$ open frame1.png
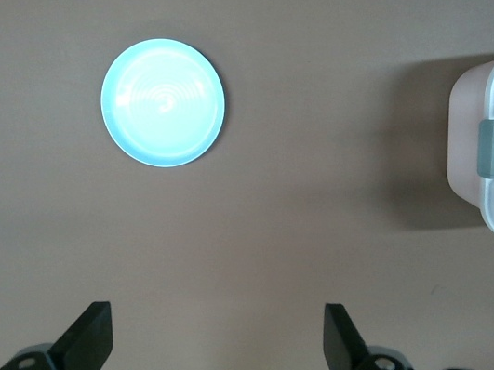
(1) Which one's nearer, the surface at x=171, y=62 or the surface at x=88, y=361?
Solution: Looks like the surface at x=88, y=361.
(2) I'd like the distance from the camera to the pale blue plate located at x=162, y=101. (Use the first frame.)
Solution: About 54 centimeters from the camera.
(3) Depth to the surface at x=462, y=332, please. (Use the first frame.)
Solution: Estimated at 61 centimeters.
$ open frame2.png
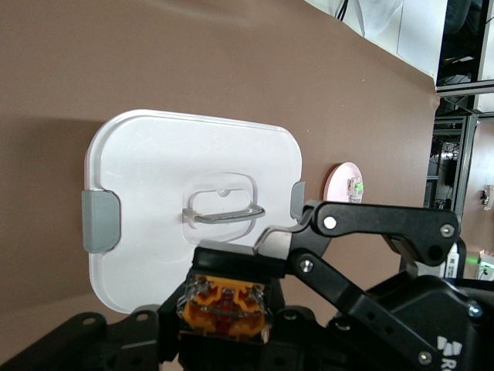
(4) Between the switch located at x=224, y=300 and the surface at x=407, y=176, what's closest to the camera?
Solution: The switch located at x=224, y=300 is closest.
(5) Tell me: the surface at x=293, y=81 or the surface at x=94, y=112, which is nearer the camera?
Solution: That's the surface at x=94, y=112.
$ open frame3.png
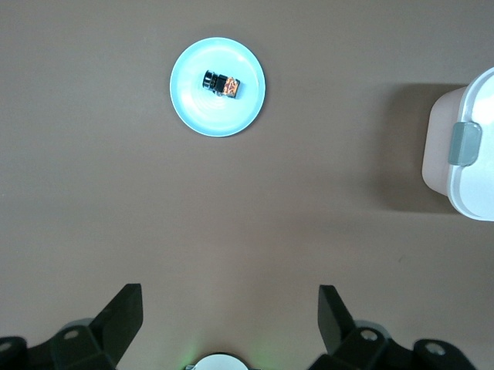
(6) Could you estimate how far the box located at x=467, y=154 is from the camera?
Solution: 45 centimeters from the camera.
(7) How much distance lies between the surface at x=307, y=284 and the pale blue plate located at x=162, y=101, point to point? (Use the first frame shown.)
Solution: Close to 37 centimeters.
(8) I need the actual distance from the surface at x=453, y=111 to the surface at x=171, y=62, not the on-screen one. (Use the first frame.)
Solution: About 41 centimeters, straight-line.
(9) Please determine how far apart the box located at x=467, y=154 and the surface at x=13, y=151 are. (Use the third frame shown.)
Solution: About 85 centimeters apart.
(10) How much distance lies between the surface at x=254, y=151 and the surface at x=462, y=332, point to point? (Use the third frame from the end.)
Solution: I get 47 centimeters.
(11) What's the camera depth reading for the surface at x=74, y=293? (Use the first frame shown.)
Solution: The camera is 62 centimeters from the surface at x=74, y=293.
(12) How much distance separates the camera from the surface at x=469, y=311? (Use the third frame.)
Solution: Close to 66 centimeters.
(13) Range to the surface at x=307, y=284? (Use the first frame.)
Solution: About 60 centimeters from the camera.
